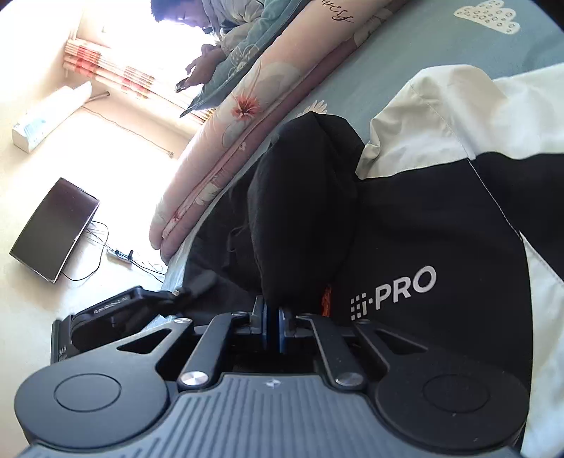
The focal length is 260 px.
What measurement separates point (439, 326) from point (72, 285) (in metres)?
1.95

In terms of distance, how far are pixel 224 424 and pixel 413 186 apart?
0.573 ft

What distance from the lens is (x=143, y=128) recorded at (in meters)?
2.26

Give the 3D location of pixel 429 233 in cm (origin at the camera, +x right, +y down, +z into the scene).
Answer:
(9.3, -0.4, 13.6)

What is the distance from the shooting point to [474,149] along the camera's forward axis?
0.11 m

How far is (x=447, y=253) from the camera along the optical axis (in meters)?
0.12

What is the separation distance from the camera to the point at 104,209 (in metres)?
1.74

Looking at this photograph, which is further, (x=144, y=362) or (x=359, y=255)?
(x=359, y=255)

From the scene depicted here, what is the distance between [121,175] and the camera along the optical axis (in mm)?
1932

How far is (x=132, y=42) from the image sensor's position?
1698mm

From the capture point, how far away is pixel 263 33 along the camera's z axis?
19.00 inches

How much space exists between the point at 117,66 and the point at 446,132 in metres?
2.76

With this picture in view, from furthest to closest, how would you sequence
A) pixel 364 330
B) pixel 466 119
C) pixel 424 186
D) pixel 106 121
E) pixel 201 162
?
pixel 106 121 > pixel 201 162 > pixel 424 186 > pixel 466 119 > pixel 364 330

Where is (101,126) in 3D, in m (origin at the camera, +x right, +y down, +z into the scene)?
(-1.647, -1.104, 1.960)

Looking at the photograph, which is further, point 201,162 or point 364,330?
point 201,162

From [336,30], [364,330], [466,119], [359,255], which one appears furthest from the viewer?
[336,30]

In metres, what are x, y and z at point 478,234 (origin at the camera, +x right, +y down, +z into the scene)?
(0.105, -0.004, 0.104)

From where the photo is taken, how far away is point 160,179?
2.16 metres

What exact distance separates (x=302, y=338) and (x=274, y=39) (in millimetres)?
641

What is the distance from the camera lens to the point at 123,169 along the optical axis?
1968 mm

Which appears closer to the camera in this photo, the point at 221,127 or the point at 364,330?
the point at 364,330

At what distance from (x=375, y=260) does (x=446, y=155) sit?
0.09m

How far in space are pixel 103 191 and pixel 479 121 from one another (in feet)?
7.41
